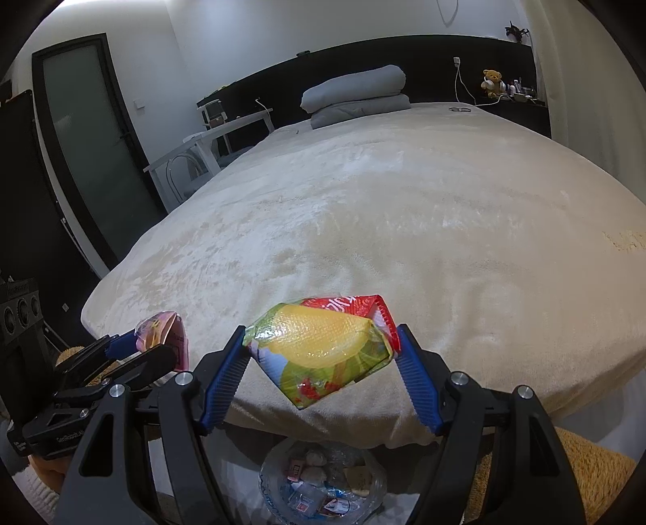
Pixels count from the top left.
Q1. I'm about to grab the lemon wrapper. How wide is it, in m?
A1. 0.047m

